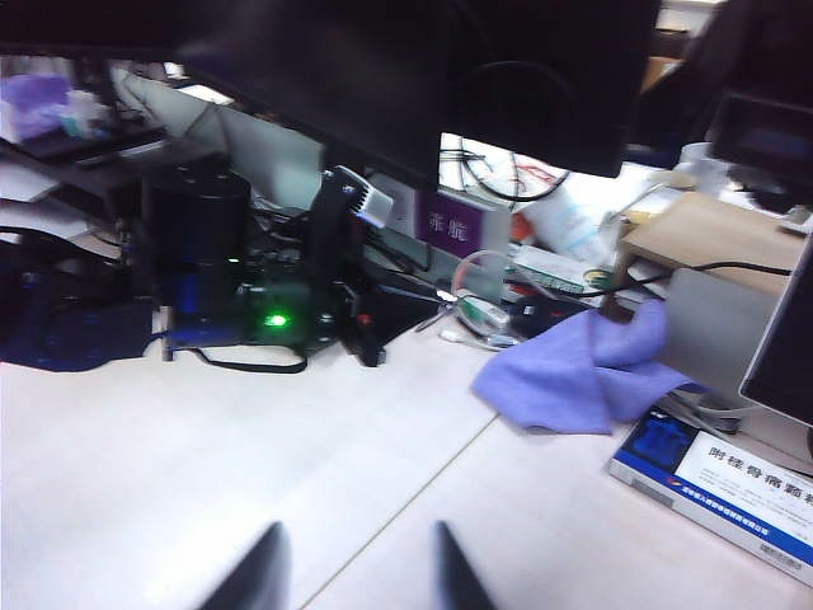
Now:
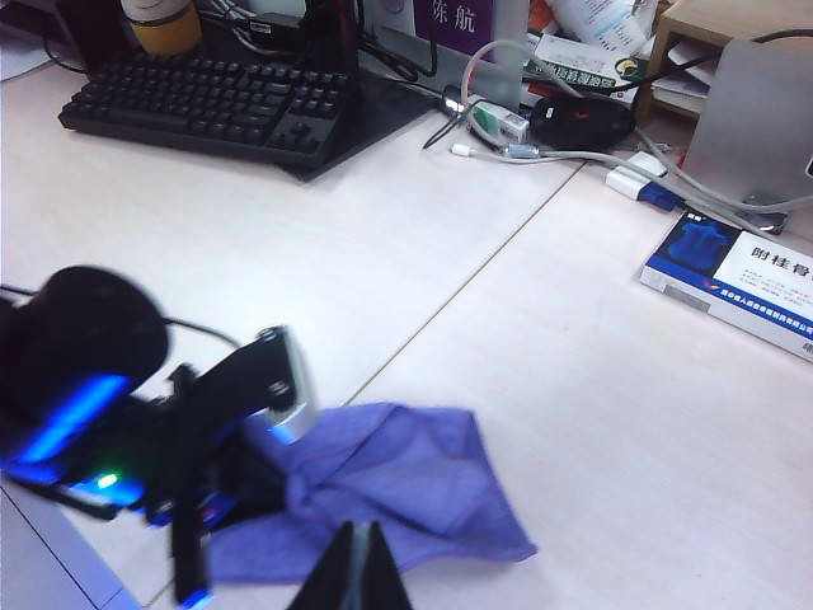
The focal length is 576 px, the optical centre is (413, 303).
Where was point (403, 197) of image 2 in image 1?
[394, 376]
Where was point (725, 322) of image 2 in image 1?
[688, 518]
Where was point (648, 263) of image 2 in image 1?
[616, 456]
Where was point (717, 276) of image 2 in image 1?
[678, 473]
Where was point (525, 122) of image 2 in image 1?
[506, 316]
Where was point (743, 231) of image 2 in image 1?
[701, 431]
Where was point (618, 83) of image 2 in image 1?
[586, 289]
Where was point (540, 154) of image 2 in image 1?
[518, 344]
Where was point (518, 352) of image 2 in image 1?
[495, 538]
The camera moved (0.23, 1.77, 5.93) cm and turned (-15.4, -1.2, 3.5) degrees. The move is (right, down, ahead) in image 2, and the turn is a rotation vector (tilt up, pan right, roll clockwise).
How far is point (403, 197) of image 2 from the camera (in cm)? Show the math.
Match in image 1: (394, 376)
Lens distortion: small
Without the rotation = (394, 376) rotated by (15.4, 1.2, -3.5) degrees = (406, 221)
Parallax in y = 221 - 197 = 24 px
Pixels from centre = 221 - 303 = -82 px
Depth = (focal length · move down - pixels from centre · move ahead) / parallax = (576 · 1.77 - (-82) · 5.93) / 24 = (1019.52 - (-486.26)) / 24 = 1505.78 / 24 = 62.7 cm
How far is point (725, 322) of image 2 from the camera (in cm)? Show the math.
Match in image 1: (688, 518)
Lens distortion: small
Without the rotation = (688, 518) rotated by (15.4, 1.2, -3.5) degrees = (694, 339)
Parallax in x = 694 - 725 = -31 px
Pixels from centre = 694 - 413 = 281 px
Depth = (focal length · move right - pixels from centre · move ahead) / parallax = (576 · 0.23 - 281 · 5.93) / (-31) = (132.48 - 1666.33) / (-31) = -1533.85 / (-31) = 49.5 cm
